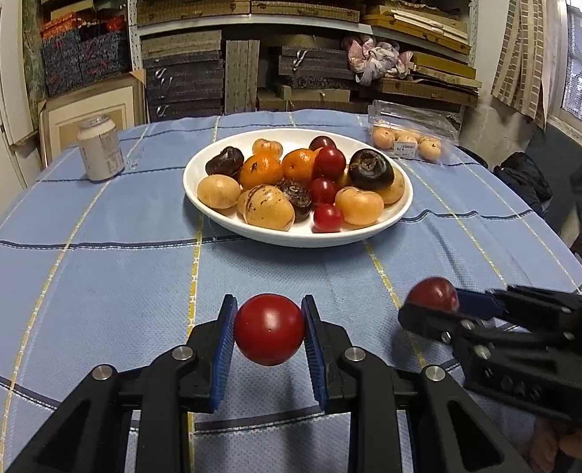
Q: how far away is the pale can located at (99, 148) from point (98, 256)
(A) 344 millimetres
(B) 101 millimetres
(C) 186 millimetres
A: (C) 186 millimetres
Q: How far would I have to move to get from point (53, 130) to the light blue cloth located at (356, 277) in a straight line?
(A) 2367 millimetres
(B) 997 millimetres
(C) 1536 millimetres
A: (C) 1536 millimetres
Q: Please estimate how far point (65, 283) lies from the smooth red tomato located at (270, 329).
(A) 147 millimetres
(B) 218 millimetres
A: (B) 218 millimetres
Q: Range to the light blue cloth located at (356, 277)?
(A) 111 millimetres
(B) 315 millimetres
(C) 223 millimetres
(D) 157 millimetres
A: (C) 223 millimetres
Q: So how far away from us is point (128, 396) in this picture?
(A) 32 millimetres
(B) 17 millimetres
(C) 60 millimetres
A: (C) 60 millimetres
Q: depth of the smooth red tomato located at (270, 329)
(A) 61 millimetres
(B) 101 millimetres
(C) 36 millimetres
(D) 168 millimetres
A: (B) 101 millimetres
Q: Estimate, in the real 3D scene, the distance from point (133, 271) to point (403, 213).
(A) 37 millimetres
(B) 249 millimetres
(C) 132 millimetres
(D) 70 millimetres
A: (B) 249 millimetres
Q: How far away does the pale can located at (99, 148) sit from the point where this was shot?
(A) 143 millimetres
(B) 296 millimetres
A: (B) 296 millimetres
